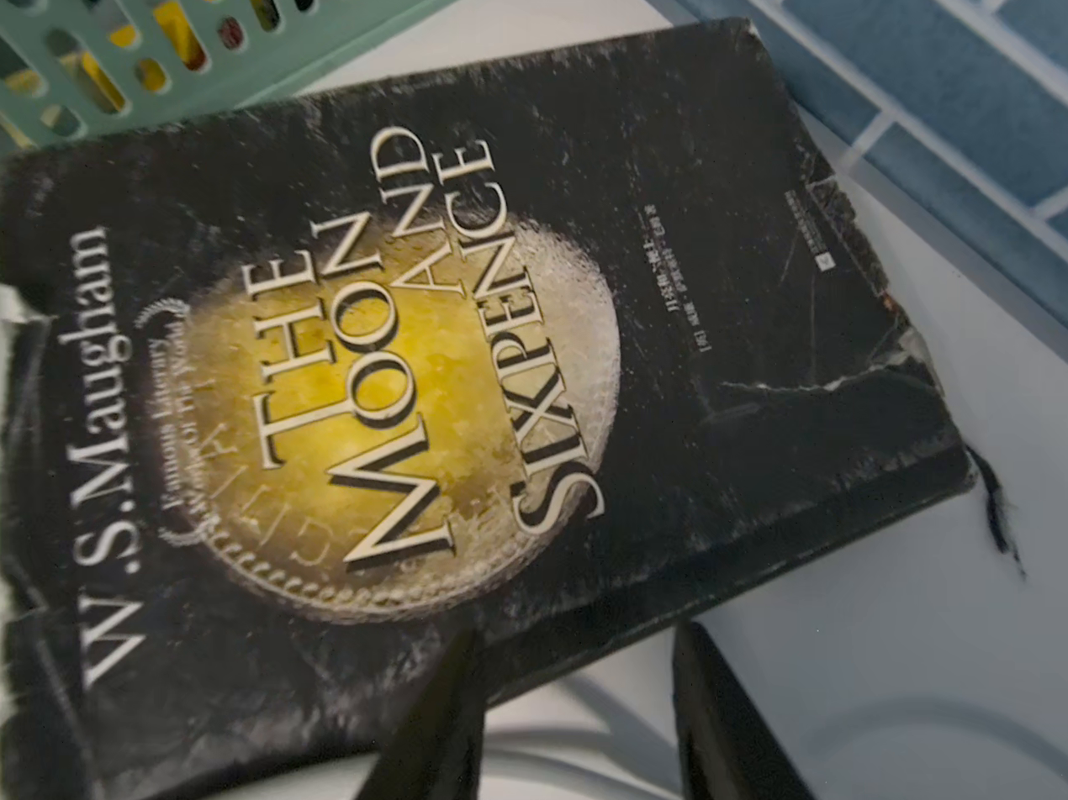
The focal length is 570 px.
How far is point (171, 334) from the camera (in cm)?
13.6
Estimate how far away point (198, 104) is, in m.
0.19
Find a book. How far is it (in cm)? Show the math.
Pixel: (448, 370)
Edge pixels: (339, 88), (516, 693)
Span in pixels = √((516 − 339)² + (693 − 88)²) = 630 px
Real span ≈ 15.5 cm
Depth = focal length × real span / span in pixels = 570 × 15.5 / 630 = 14.0 cm
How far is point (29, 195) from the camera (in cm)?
14.2
